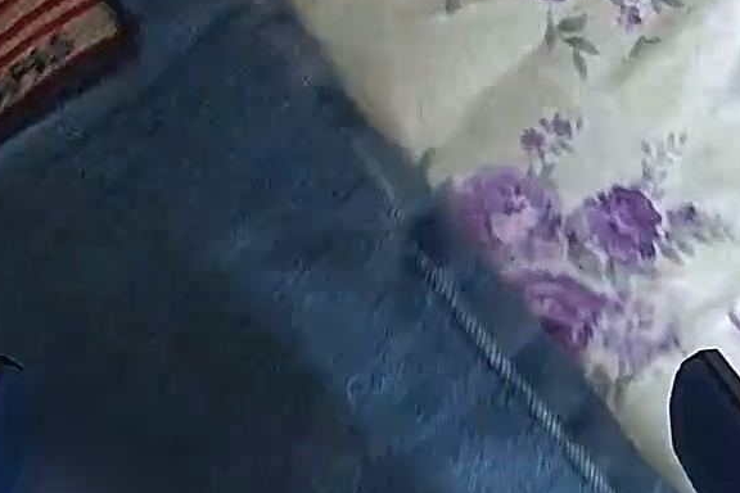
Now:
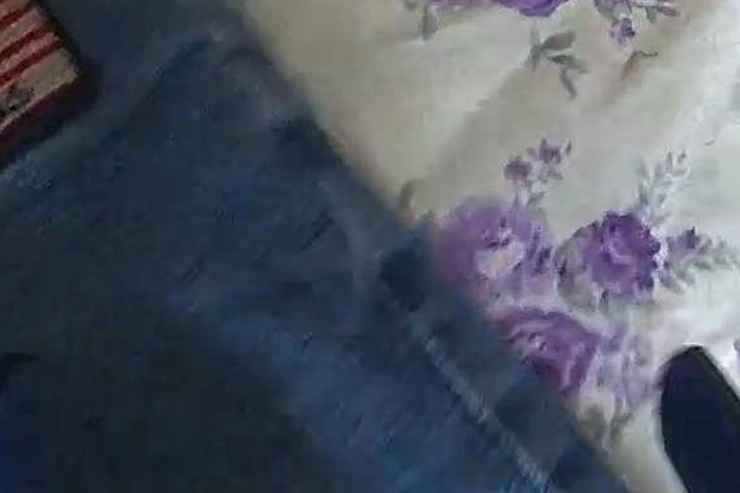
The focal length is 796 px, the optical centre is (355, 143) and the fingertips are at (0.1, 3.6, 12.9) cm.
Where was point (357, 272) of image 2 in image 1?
[387, 230]
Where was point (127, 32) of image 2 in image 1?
out of view
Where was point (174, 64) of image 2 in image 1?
[210, 28]
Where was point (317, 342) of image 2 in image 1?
[347, 294]
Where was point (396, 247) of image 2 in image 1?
[419, 209]
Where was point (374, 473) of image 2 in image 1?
[398, 421]
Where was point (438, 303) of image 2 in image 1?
[460, 263]
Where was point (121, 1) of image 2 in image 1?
out of view
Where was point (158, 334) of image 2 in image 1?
[189, 286]
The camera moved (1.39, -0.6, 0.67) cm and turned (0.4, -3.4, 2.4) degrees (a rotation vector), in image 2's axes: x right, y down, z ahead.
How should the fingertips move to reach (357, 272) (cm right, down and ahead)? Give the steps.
Same point in image 1: (387, 230)
Lens distortion: small
With the camera's turn undone = (387, 230) rotated by (-0.4, 3.4, -2.4) degrees = (438, 234)
Shift in x = 438 - 357 = 81 px
Pixels from centre = 438 - 355 = 83 px
Depth = (focal length * move right - pixels from centre * move ahead) / shift = (796 * 1.39 - 83 * 0.67) / 81 = (1106.44 - 55.61) / 81 = 1050.83 / 81 = 13.0 cm
Right of the camera = (x - centre x) * depth / focal length = (357 - 355) * 13.0 / 796 = 0.0 cm
Down from the camera = (y - centre y) * depth / focal length = (272 - 143) * 13.0 / 796 = 2.1 cm
From the fingertips = (right, down, depth) - fingertips = (0.0, 2.1, 13.0) - (0.1, 3.6, 12.9) = (-0.1, -1.5, 0.1) cm
Between the fingers? maybe
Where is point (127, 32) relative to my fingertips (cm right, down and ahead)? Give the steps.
Same point in image 1: out of view, so can't triangulate
Estimated depth: about 13.8 cm
Right of the camera: about -4.1 cm
Down from the camera: about -2.0 cm
From the fingertips = (right, down, depth) - fingertips = (-4.1, -2.0, 13.8) - (0.1, 3.6, 12.9) = (-4.2, -5.6, 0.9) cm
Between the fingers? no
